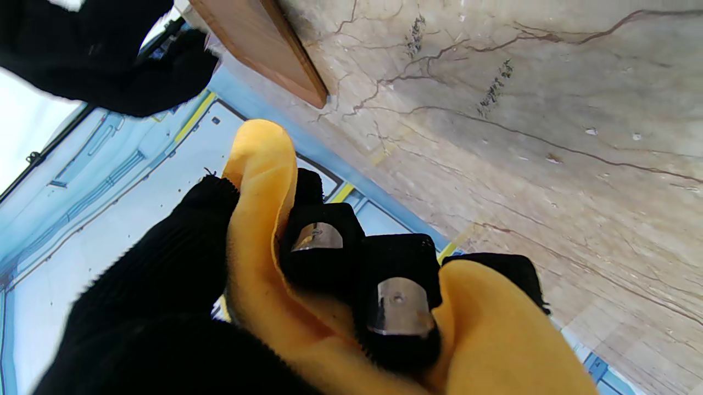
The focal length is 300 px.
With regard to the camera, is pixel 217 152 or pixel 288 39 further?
pixel 217 152

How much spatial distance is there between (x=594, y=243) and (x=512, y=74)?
0.426ft

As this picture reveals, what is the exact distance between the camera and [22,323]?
2.091 feet

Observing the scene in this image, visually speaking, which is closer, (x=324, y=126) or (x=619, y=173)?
(x=619, y=173)

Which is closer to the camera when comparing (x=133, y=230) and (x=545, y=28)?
(x=545, y=28)

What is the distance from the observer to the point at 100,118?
91.0 centimetres

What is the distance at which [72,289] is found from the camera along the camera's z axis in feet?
2.109

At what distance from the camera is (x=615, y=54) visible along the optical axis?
0.334ft

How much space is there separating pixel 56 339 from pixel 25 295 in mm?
209

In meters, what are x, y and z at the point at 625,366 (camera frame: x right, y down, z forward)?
(0.296, 0.166, 0.309)

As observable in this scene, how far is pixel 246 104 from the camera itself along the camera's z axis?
77.0 cm

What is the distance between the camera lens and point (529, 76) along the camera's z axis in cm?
13.4

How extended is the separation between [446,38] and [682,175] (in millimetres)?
116

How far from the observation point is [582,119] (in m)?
0.131

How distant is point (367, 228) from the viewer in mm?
516

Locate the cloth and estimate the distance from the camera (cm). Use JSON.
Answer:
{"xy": [258, 230], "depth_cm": 8.3}

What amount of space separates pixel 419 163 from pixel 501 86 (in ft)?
0.534

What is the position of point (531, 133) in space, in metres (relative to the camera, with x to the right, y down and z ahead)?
(0.101, -0.040, 0.161)
